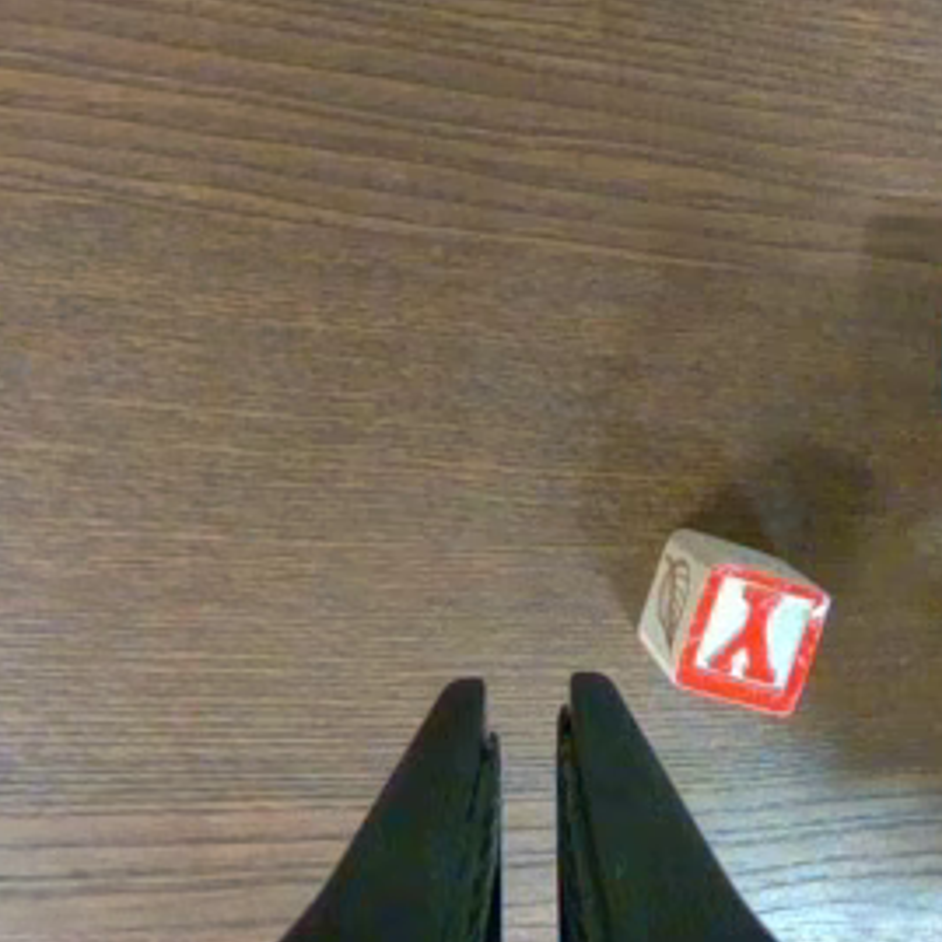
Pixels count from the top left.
Query: Does the red-faced cube at pixel 733,611 measure less than 2 cm from side to side?
Result: No.
Query: Depth estimate for the red-faced cube at pixel 733,611, please. (Unit: cm) Digits only.
Result: 25.5
